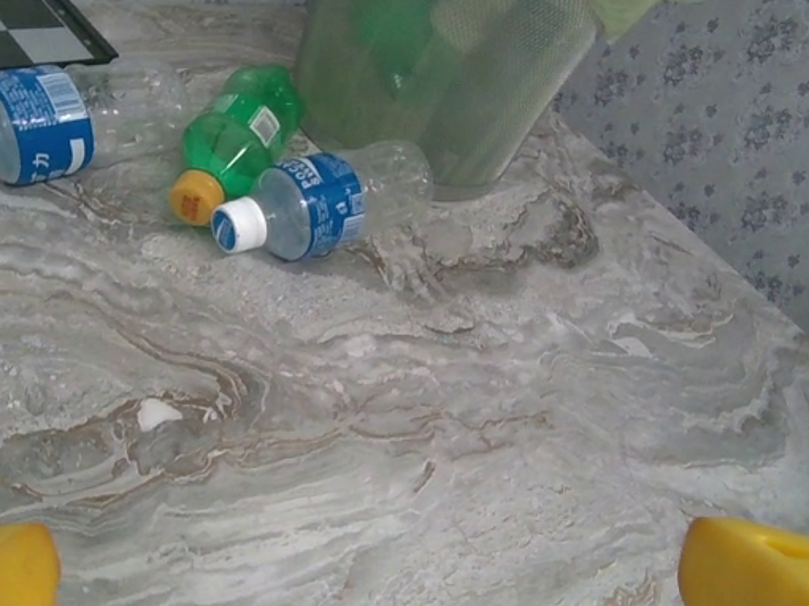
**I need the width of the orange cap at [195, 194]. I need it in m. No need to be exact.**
Roughly 0.03 m.

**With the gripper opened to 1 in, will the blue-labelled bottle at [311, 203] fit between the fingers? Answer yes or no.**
no

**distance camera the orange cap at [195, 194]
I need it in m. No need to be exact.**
The camera is 0.37 m from the orange cap at [195, 194].

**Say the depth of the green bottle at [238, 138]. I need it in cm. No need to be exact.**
Looks like 40 cm.

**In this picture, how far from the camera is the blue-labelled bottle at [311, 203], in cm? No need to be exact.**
Looks like 38 cm.

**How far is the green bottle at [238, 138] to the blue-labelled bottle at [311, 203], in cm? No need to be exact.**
Best guess: 7 cm.

